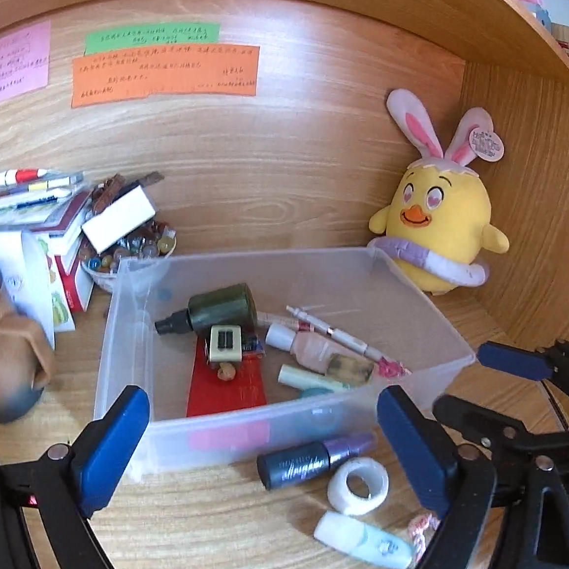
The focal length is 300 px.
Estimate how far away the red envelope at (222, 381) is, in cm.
22.7
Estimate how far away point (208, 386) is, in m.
0.215
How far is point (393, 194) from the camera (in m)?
0.414
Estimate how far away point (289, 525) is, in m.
0.160
